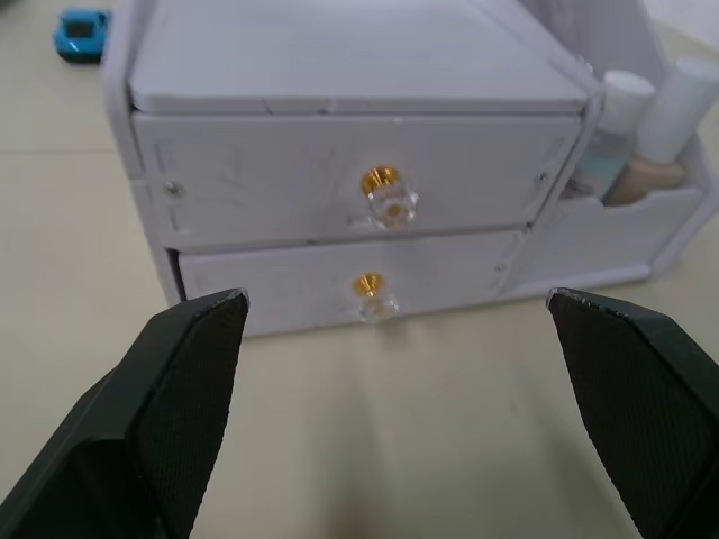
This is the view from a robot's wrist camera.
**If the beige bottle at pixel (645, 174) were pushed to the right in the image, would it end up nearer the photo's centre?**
No.

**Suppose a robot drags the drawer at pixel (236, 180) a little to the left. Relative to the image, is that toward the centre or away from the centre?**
Away from the centre.

